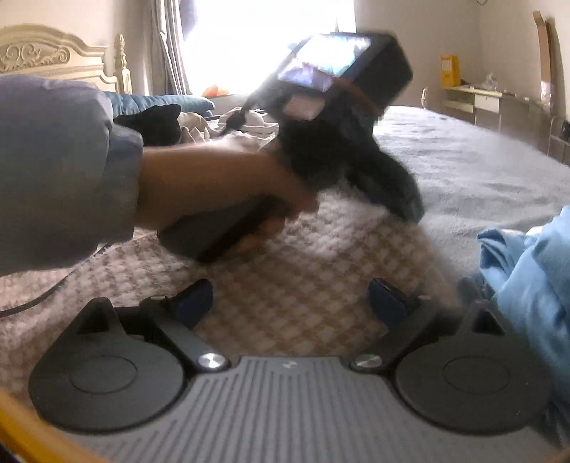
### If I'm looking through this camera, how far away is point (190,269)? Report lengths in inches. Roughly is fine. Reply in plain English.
Around 7 inches.

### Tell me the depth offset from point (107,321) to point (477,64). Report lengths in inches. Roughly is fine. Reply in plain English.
by 59 inches

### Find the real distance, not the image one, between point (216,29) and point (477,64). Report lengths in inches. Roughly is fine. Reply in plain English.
Straight line: 99 inches.

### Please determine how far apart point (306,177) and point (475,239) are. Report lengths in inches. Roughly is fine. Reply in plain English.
Straight line: 6 inches.

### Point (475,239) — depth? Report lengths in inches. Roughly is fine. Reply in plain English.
About 7 inches from the camera.

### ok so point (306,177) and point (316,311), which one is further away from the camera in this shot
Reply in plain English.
Farther: point (306,177)

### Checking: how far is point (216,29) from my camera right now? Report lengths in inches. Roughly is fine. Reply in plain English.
Maybe 79 inches.

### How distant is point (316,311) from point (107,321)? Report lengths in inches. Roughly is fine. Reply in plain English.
Somewhere around 4 inches.

